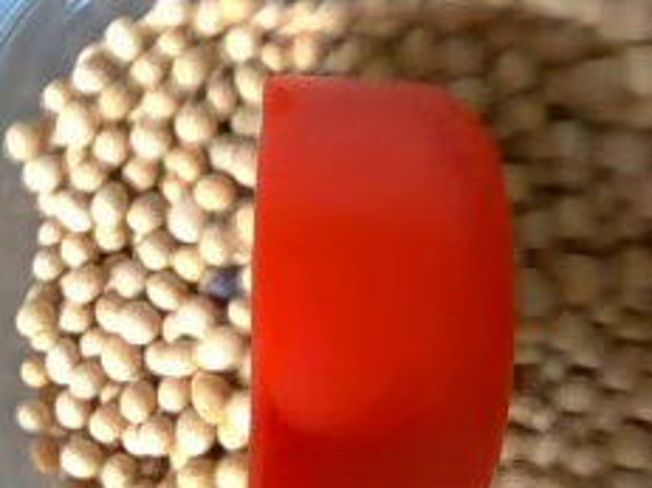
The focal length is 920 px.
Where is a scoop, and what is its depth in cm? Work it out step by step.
Pixel: (385, 212)
Edges: (252, 367), (509, 374)
Apparent span = √((509 − 252)² + (374 − 367)²) = 257 px
Real span ≈ 2.9 cm
Distance from the camera = focal length × real span / apparent span = 920 × 2.9 / 257 = 10.4 cm
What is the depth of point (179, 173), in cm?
14.9
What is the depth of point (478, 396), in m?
0.10
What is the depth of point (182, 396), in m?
0.15
